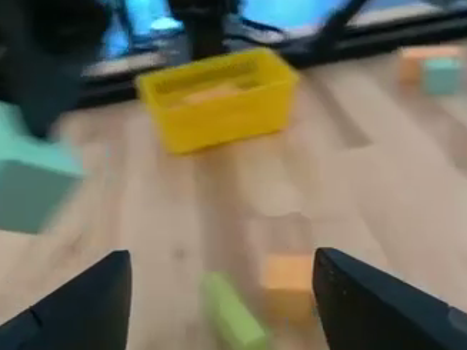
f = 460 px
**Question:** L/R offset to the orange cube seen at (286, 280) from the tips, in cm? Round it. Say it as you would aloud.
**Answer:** Five centimetres to the right.

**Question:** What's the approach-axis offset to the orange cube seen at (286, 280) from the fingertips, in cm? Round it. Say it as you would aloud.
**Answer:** Fourteen centimetres.

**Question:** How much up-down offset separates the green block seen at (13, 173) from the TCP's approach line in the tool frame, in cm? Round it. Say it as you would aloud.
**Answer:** One centimetre up.

